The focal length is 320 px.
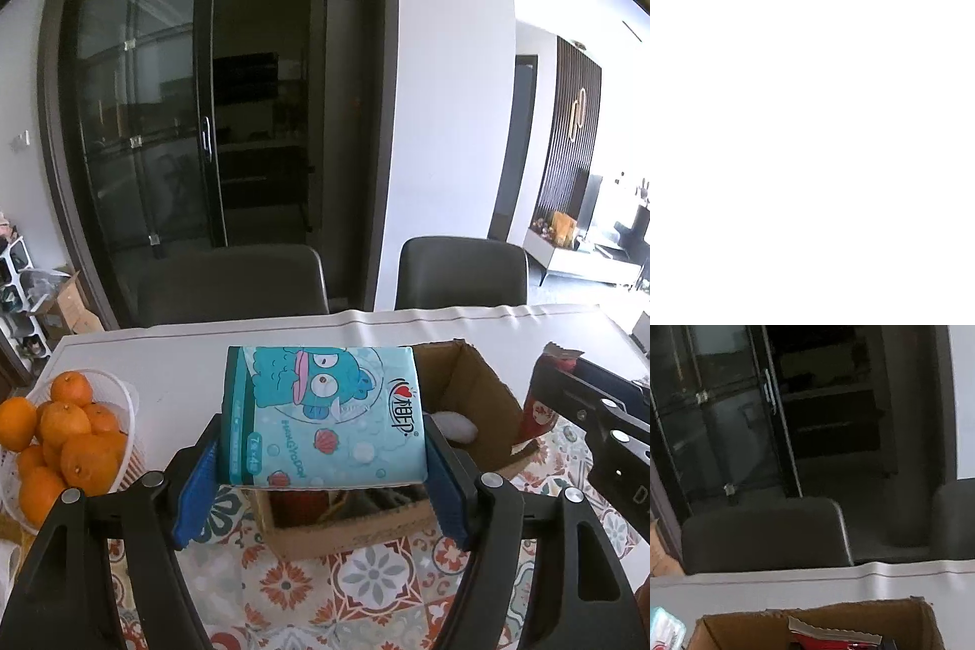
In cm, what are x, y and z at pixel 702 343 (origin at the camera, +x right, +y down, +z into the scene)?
(-51.3, -70.1, 133.6)

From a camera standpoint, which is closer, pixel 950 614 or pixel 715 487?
pixel 950 614

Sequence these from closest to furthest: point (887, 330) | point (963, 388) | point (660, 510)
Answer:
point (963, 388) → point (887, 330) → point (660, 510)

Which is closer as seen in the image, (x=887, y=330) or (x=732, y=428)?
(x=887, y=330)

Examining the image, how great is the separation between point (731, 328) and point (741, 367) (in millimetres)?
199

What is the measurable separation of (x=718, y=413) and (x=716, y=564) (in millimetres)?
1015

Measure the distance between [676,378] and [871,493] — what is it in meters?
1.655

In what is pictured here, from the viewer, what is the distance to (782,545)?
0.602 m

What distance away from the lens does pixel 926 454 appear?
1.493 meters

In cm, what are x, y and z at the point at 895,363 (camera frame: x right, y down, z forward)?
(35.5, -58.5, 135.3)

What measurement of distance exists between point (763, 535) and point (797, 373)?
2.962m

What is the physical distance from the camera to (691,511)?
5.699ft

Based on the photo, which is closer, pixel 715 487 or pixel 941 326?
pixel 941 326

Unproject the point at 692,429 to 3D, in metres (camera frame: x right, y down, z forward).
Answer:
(-0.606, -0.318, 1.532)

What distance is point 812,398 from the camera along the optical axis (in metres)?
3.130

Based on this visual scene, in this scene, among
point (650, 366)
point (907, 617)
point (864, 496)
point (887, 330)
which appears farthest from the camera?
point (864, 496)

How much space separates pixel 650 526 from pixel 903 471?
1371 mm

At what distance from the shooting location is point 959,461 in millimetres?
1244

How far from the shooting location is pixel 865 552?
1.779 metres

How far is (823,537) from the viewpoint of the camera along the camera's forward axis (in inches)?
22.83

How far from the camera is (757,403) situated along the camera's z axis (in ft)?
4.649

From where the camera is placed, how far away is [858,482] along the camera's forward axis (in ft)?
8.878

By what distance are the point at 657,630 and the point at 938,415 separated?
4.395 feet
